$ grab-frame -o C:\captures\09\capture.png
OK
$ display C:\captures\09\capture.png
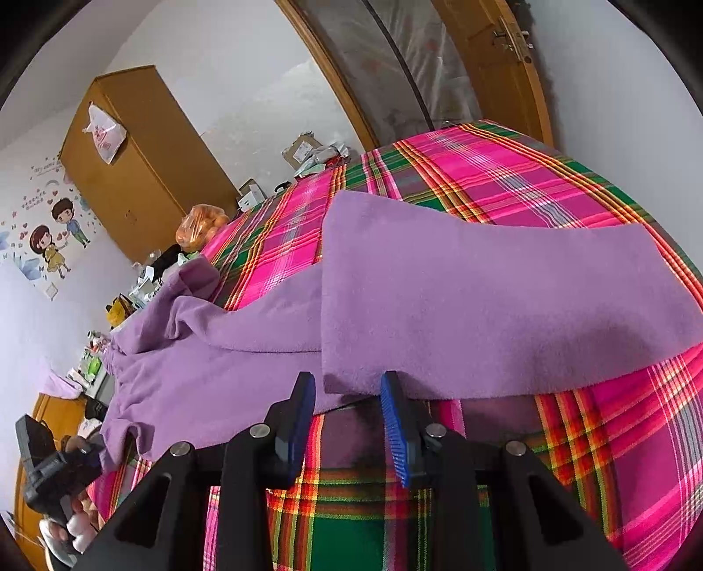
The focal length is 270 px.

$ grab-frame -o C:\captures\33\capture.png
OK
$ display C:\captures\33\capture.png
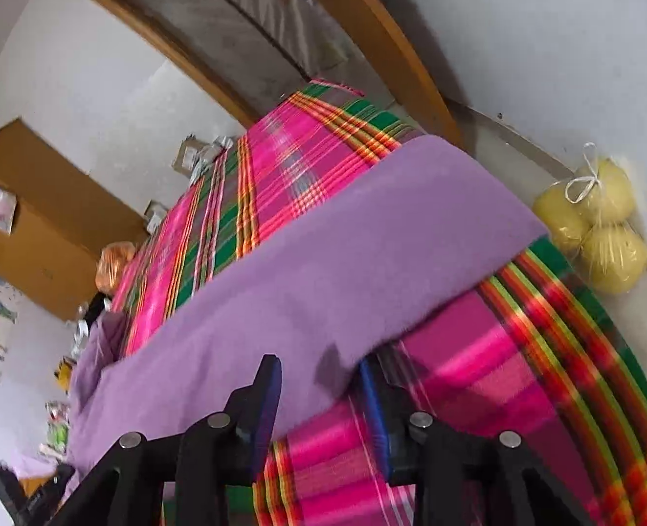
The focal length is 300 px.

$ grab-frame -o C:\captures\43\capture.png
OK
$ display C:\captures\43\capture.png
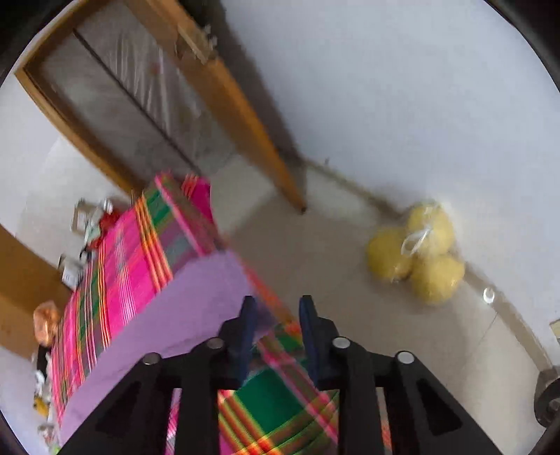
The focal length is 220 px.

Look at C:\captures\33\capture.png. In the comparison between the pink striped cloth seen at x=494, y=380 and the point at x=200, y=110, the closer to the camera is the pink striped cloth seen at x=494, y=380.
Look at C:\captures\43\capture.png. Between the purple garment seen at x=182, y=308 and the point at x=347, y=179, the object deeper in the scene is the point at x=347, y=179.
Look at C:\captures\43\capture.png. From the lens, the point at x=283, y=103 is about 0.86 metres away.
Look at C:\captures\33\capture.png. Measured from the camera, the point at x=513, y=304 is 0.10 metres away.
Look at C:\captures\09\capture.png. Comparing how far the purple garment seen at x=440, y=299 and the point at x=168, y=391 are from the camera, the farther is the point at x=168, y=391.
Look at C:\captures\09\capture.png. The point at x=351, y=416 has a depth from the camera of 0.14 metres.
